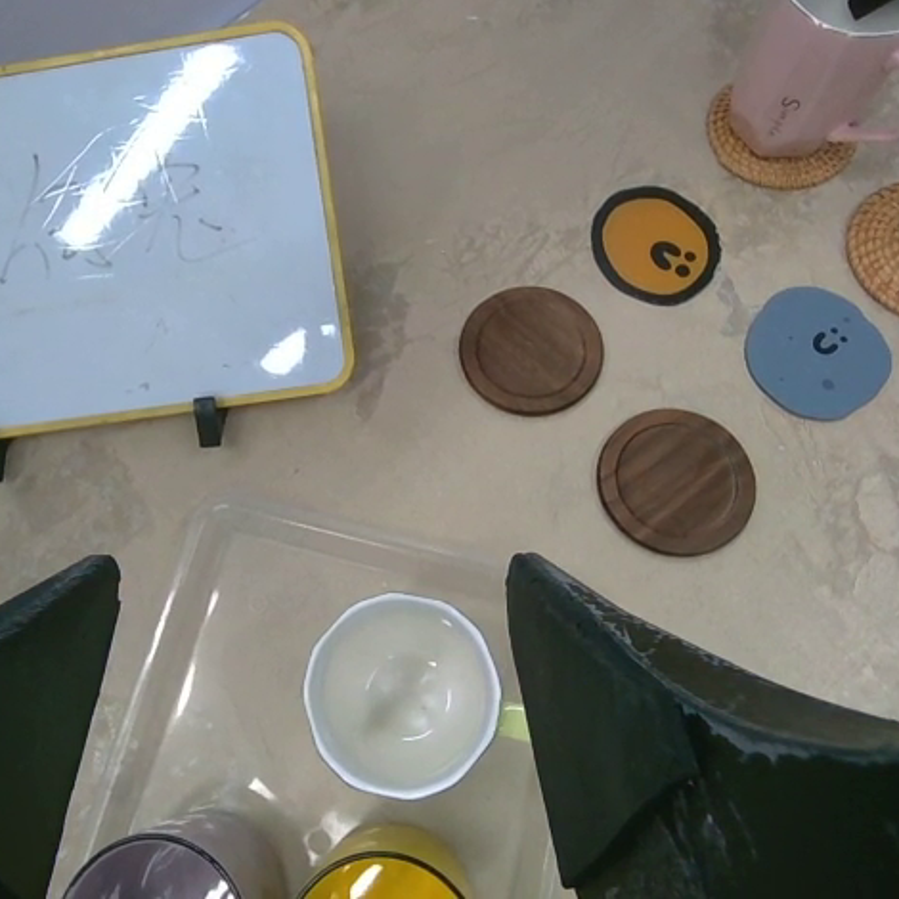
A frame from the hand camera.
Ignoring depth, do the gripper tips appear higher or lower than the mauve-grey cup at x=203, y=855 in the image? higher
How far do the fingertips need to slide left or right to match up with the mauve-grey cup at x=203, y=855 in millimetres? left: 56
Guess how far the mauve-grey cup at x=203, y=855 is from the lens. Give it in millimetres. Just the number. 319
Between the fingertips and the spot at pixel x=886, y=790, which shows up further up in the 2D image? the fingertips
